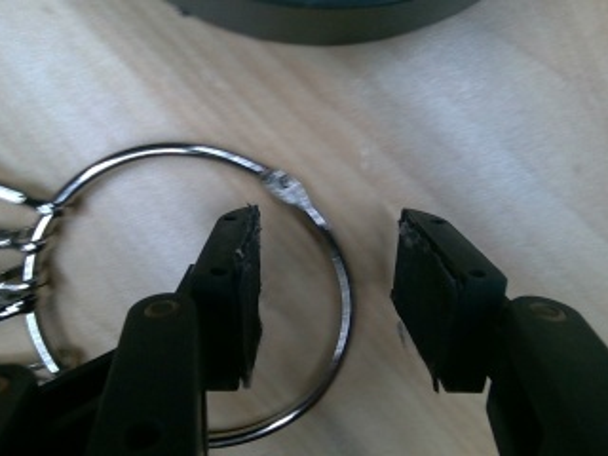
The spot at pixel column 399, row 261 appears at a camera distance of 9.9 centimetres.
The spot at pixel column 593, row 177 appears at a camera distance of 11.4 centimetres.
The spot at pixel column 493, row 202 appears at a camera distance of 11.4 centimetres.
The spot at pixel column 46, row 240 appears at a camera distance of 10.9 centimetres.
